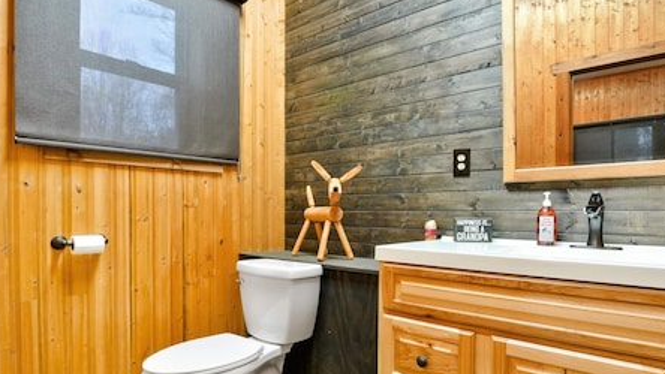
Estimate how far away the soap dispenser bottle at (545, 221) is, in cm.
160.5
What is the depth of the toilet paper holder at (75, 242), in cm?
170.7
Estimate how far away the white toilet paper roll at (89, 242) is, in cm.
172.4
